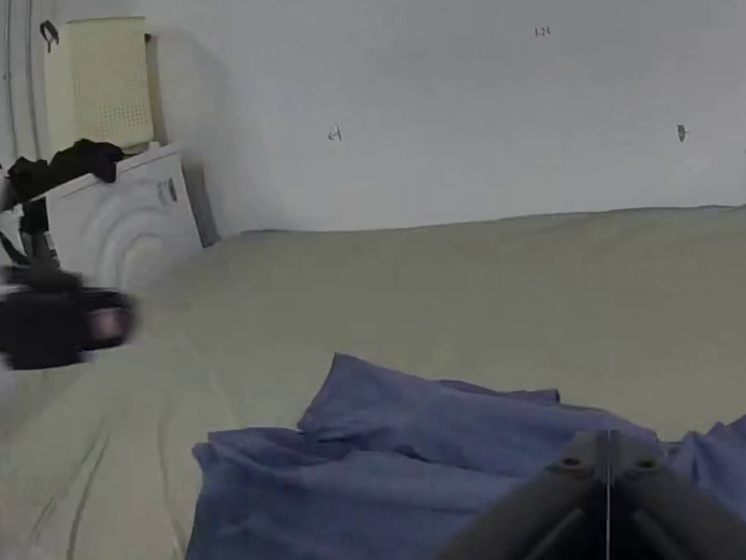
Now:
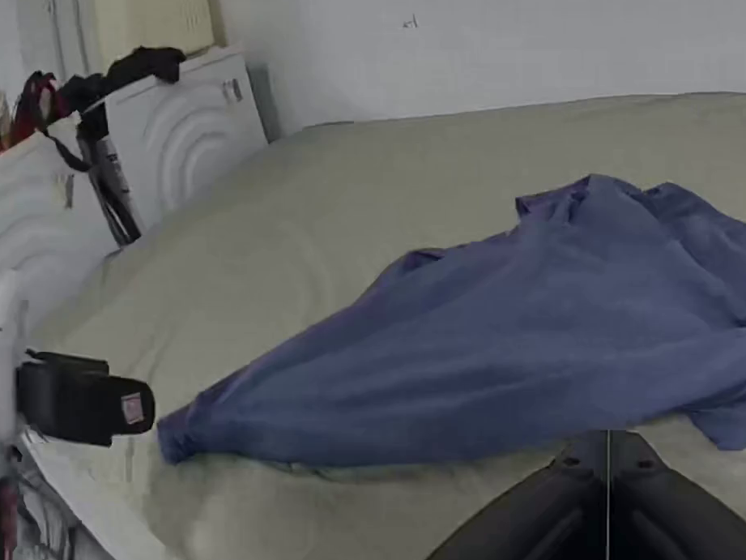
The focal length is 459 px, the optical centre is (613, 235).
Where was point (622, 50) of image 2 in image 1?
[538, 167]
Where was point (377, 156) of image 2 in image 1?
[295, 279]
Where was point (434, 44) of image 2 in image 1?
[358, 158]
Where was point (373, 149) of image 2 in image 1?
[293, 270]
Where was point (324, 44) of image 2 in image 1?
[256, 149]
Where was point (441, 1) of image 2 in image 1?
[365, 114]
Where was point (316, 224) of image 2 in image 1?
[229, 357]
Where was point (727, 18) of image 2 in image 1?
[642, 131]
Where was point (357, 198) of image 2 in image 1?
[269, 330]
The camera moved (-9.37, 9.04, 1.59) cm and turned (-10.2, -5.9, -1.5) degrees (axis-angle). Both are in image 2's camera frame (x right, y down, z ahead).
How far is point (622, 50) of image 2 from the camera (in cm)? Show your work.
Same point in image 1: (538, 167)
Lens distortion: too large to triangulate
Depth ≈ 116.7 cm
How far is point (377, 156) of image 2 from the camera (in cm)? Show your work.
Same point in image 1: (295, 279)
Lens distortion: too large to triangulate
Depth ≈ 88.2 cm
